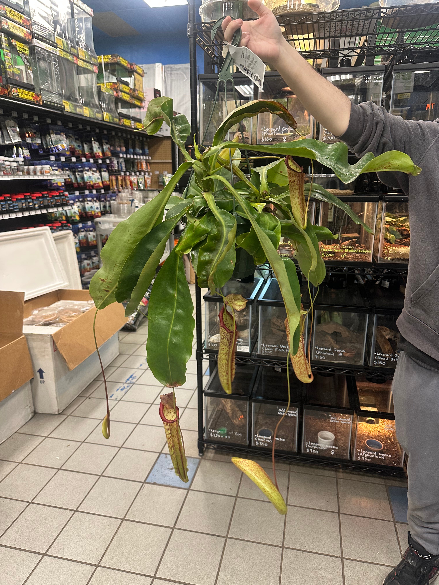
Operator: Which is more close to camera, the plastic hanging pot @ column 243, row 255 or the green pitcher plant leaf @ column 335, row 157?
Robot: the green pitcher plant leaf
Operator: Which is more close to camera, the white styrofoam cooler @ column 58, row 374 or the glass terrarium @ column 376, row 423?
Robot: the glass terrarium
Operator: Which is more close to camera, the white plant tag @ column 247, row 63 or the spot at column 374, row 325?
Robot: the white plant tag @ column 247, row 63
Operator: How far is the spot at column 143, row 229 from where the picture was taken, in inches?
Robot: 35.4 in
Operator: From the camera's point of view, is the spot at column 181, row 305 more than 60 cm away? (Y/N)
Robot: Y
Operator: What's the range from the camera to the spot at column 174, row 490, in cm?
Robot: 183.0 cm
